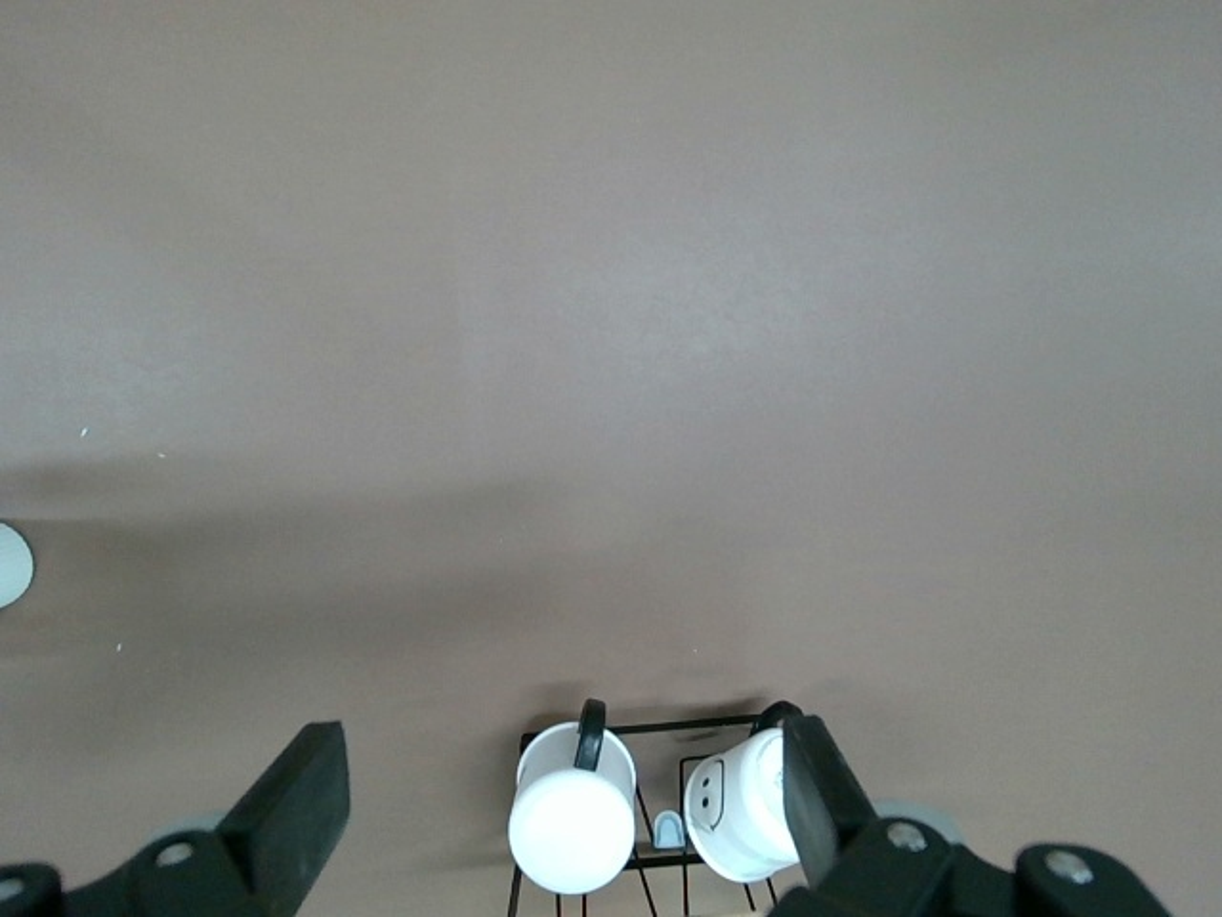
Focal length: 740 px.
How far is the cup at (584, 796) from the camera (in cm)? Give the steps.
Physical span ~ 8.1 cm
Endpoints: (516, 796), (632, 796)
Span in pixels = 632 - 516 = 116 px
Depth = focal length * physical span / span in pixels = 740 * 8.1 / 116 = 51.7 cm
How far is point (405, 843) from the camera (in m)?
0.66
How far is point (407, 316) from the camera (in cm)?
59.9
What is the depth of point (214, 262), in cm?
58.9
